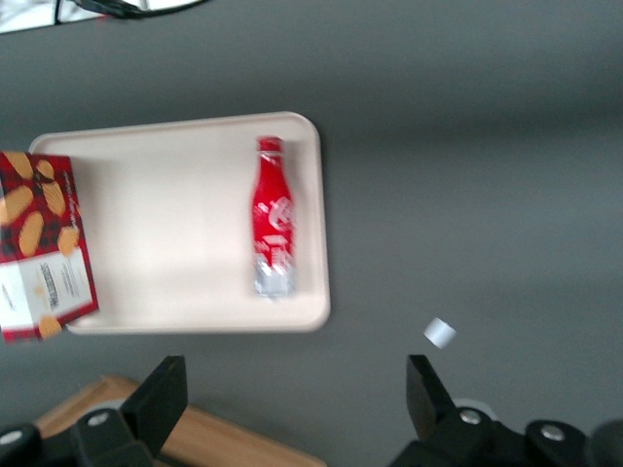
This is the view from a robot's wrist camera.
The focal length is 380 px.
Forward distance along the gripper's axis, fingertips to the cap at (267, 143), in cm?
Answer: 30.2 cm
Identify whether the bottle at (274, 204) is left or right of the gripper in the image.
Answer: Left
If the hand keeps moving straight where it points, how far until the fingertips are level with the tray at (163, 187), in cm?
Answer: 33.7 cm
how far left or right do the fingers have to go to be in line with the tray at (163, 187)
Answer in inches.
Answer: 7.4 in to the left
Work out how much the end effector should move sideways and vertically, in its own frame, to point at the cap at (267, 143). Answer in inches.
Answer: 1.9 in to the left and 4.8 in up
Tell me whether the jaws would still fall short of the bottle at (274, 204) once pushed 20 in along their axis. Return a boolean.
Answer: False
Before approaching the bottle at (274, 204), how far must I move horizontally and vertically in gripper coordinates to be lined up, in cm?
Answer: 4.1 cm to the left and 5.1 cm up
